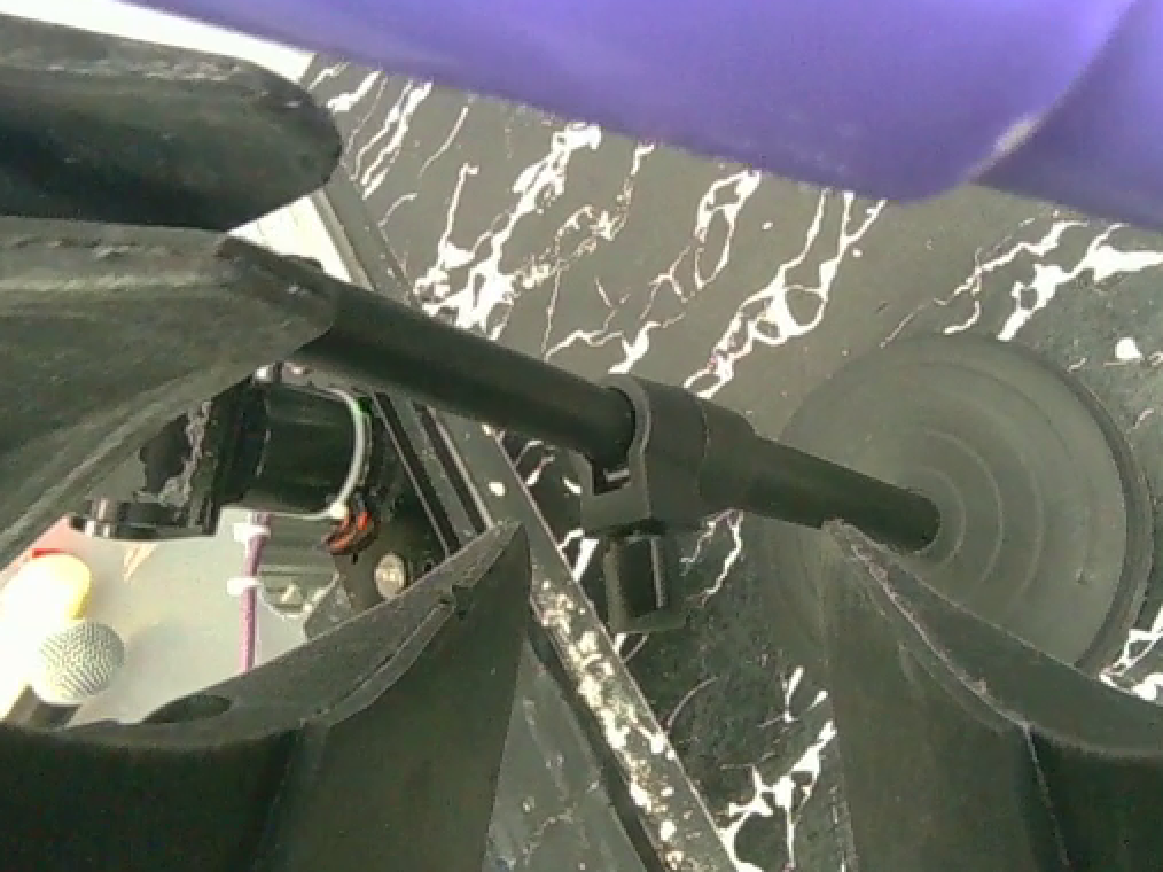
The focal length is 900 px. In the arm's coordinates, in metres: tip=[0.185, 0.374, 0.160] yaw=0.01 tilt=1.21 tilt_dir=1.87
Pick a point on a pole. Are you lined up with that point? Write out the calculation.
Pole: at (519, 388)
Where the gripper would land, going straight down: (671, 548)
Error right in the picture: about -0.001 m
Error up in the picture: about 0.019 m
Picture right, in the arm's axes = (cos(yaw), sin(yaw)) = (cos(0.01), sin(0.01)) = (1.000, 0.010)
Picture up, in the arm's axes = (-sin(yaw), cos(yaw)) = (-0.010, 1.000)
Move = error right * picture right + error up * picture up = -0.001 * (1.000, 0.010) + 0.019 * (-0.010, 1.000) = (-0.001, 0.019) m
Target = tip + move = (0.185, 0.374) + (-0.001, 0.019) = (0.184, 0.393) m
Length of the move = sqrt((-0.001)^2 + 0.019^2) = 0.019 m
Lined up (within 0.02 m)? 0.019 < 0.02, so yes
